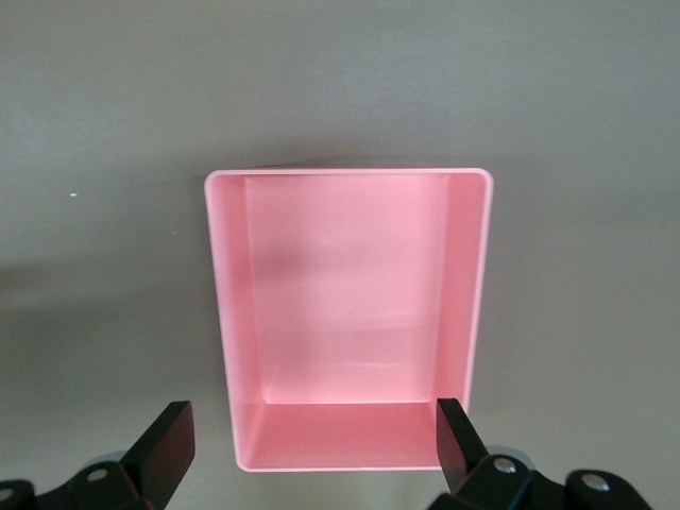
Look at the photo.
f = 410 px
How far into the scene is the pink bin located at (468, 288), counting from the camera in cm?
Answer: 39.3 cm
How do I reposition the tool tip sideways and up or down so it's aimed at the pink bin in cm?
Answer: 13.3 cm right, 0.3 cm up
